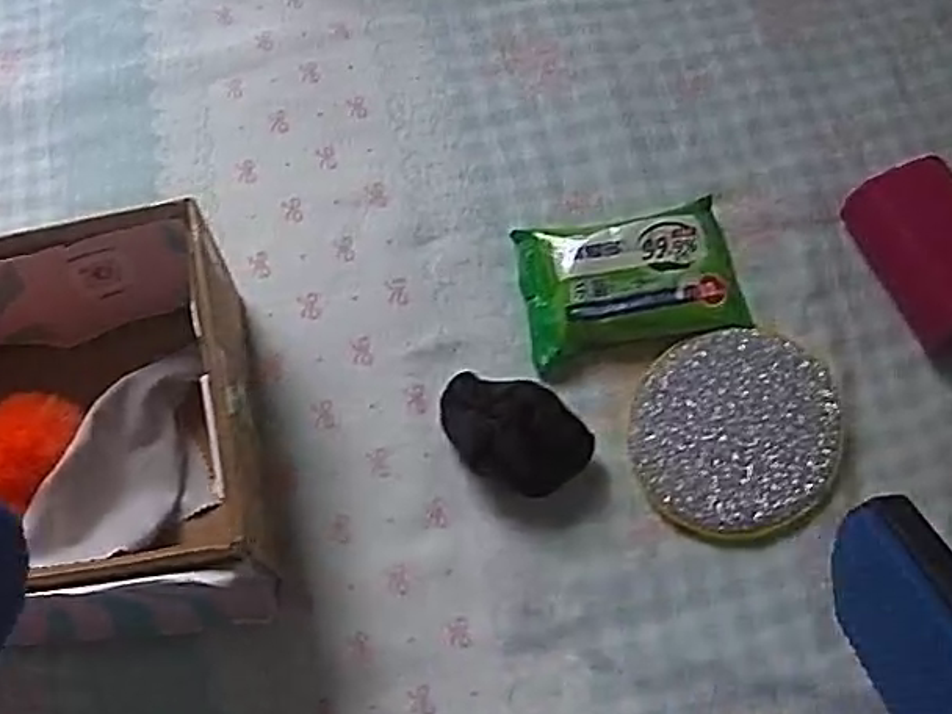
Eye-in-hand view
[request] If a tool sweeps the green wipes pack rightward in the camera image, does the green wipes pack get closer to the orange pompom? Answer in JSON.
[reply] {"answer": "no"}
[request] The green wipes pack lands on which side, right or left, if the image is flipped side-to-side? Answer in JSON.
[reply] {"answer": "left"}
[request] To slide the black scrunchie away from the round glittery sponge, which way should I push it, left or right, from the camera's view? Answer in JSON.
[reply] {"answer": "left"}
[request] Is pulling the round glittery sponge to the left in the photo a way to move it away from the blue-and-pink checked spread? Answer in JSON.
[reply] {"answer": "no"}
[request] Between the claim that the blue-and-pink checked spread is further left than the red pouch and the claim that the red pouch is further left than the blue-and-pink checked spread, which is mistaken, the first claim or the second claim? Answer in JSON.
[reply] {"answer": "the second claim"}
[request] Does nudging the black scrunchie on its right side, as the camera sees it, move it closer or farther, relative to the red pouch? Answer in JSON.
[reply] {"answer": "farther"}
